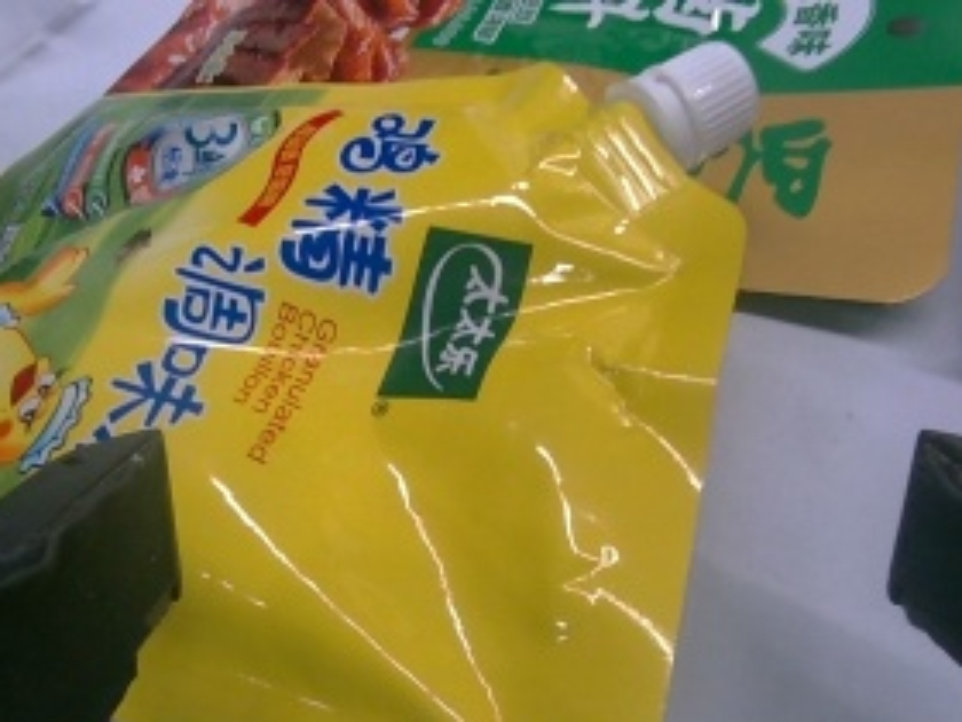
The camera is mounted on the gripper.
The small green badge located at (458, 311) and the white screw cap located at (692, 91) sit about 2.7 inches from each other.
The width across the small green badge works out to 0.7 inches.
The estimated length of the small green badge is 1.2 inches.
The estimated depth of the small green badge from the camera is 5.2 inches.
